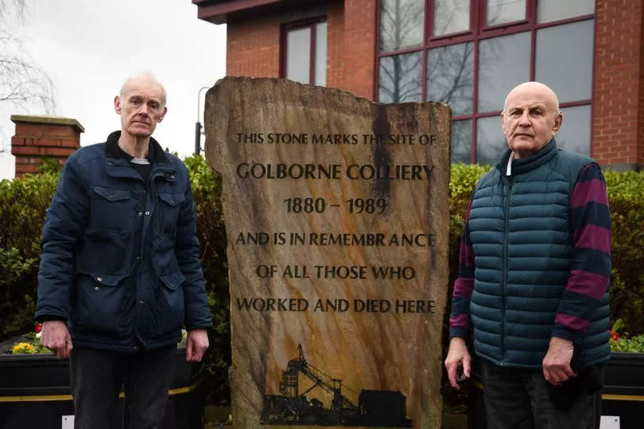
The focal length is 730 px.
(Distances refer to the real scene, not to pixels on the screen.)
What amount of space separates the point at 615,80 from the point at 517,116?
801 cm

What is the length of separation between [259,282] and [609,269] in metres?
2.11

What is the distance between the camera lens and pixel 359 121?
14.6 feet

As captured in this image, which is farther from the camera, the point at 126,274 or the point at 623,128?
the point at 623,128

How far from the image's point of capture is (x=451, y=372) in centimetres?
351

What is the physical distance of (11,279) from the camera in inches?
213

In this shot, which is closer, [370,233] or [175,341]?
[175,341]

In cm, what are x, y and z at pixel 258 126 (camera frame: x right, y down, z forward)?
(-38, -53, 446)

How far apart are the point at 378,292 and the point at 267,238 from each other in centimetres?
74

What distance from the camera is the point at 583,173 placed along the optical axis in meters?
3.02

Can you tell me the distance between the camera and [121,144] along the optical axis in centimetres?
328

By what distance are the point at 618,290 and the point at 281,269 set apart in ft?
8.62

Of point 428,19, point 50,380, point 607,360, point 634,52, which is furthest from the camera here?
point 428,19

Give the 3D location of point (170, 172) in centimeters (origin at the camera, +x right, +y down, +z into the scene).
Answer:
(-68, -19, 329)

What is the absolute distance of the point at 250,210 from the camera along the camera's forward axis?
441 cm

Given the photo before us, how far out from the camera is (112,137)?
3275 mm

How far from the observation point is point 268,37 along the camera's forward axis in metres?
15.3

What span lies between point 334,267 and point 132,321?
5.29ft

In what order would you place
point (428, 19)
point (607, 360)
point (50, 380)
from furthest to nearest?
point (428, 19) → point (50, 380) → point (607, 360)

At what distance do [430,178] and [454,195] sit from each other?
1011mm

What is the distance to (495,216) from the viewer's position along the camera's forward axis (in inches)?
126

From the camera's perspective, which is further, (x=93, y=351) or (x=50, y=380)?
(x=50, y=380)

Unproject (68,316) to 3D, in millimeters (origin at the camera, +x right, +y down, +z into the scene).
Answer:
(-1039, 417, 3012)
